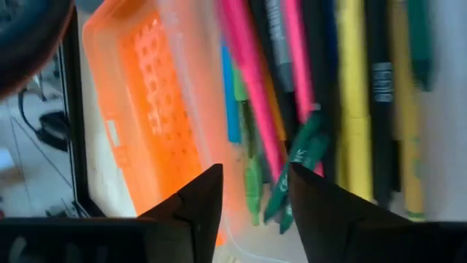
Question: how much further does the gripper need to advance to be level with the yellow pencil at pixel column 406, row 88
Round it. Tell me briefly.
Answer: 1 cm in the pointing direction.

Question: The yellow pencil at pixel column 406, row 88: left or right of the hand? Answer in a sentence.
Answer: The answer is right.

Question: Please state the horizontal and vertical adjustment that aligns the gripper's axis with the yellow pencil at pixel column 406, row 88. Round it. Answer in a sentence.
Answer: It's 7 cm right and 4 cm up.

